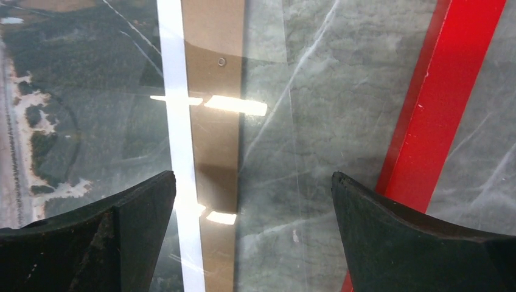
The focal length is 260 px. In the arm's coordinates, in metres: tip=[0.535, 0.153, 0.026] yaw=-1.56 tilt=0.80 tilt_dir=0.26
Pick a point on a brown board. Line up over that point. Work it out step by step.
Brown board: pixel (216, 48)
Where the gripper would land: (258, 173)
Gap right in the image ≈ -0.023 m
Gap up in the image ≈ 0.074 m
Image right, in the arm's axes = (cos(yaw), sin(yaw)) = (cos(-1.56), sin(-1.56)) = (0.011, -1.000)
Image up, in the arm's axes = (-sin(yaw), cos(yaw)) = (1.000, 0.011)
Move = gap right * image right + gap up * image up = -0.023 * (0.011, -1.000) + 0.074 * (1.000, 0.011) = (0.074, 0.024) m
Goal = tip + move = (0.535, 0.153) + (0.074, 0.024) = (0.609, 0.177) m
Distance to move = sqrt(0.074^2 + 0.024^2) = 0.078 m
Lined up to begin with (within 0.02 m)? 0.078 >= 0.02, so no
